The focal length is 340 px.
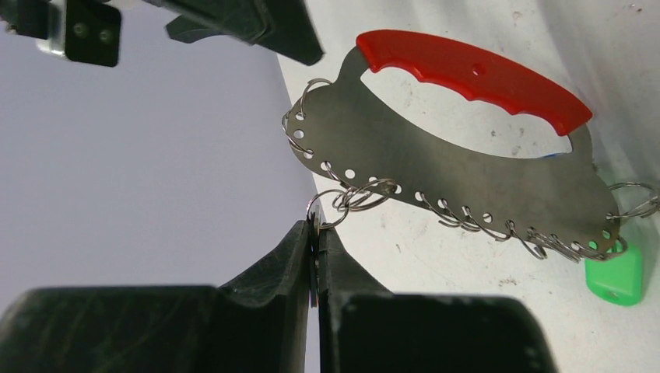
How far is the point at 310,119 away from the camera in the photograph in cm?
14.3

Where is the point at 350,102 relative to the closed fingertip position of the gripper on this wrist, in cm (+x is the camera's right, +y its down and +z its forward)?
(1.5, -5.6, -0.1)

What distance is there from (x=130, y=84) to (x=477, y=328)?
2.440 feet

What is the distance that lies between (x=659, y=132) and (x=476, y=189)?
0.081 metres

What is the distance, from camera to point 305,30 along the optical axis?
20.4 cm

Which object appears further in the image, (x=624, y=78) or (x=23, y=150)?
(x=23, y=150)

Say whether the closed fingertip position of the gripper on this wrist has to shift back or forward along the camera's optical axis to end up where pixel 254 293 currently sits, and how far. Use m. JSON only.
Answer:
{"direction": "back", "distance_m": 0.077}

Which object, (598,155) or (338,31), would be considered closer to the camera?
(598,155)

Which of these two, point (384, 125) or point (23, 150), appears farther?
point (23, 150)

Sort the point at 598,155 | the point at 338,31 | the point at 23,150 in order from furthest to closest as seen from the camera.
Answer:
the point at 23,150 → the point at 338,31 → the point at 598,155

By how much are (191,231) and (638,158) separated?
624 mm

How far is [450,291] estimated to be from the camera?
0.325m

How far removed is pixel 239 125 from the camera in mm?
683

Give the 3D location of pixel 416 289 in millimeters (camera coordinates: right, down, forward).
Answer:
(102, 115, 391)

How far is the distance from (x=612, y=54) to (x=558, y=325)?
16.4cm

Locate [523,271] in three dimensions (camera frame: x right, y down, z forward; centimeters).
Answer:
(13.6, 5.6, 23.2)

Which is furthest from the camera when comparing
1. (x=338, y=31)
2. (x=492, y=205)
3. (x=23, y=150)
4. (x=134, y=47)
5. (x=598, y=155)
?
(x=134, y=47)

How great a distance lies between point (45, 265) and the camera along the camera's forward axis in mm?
546

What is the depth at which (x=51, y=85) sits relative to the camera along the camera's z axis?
587 millimetres

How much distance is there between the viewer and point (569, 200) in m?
0.152

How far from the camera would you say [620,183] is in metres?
0.161

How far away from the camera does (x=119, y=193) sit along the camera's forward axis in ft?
1.959

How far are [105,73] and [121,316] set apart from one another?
743 mm

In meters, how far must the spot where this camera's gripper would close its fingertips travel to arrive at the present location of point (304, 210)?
0.551

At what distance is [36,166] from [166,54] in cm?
30.3

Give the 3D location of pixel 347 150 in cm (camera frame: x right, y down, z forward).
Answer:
(0.8, -1.7, 14.2)

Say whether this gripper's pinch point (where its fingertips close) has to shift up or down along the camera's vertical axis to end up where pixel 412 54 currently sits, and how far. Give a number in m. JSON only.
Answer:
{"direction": "up", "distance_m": 0.077}
